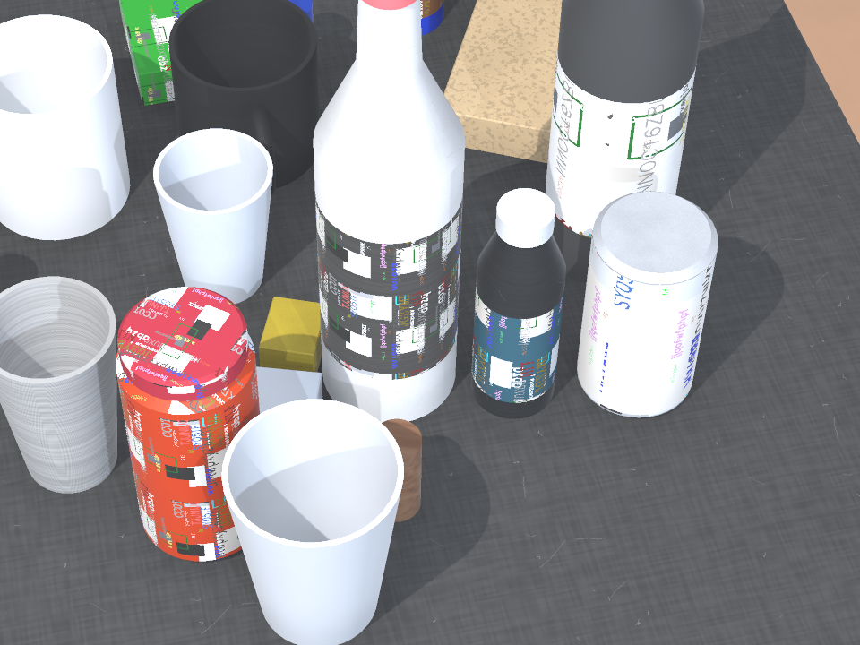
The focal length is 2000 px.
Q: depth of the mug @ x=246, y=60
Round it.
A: About 126 centimeters
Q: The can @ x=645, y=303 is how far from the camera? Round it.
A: About 104 centimeters
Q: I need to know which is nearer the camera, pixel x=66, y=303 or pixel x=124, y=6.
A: Pixel x=66, y=303
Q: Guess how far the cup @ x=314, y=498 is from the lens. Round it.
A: About 103 centimeters
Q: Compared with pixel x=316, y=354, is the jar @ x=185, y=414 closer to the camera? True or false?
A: True
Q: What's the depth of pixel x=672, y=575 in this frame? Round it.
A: About 106 centimeters
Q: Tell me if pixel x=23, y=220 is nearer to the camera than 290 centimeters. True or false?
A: True
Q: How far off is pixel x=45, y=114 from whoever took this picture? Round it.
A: About 113 centimeters
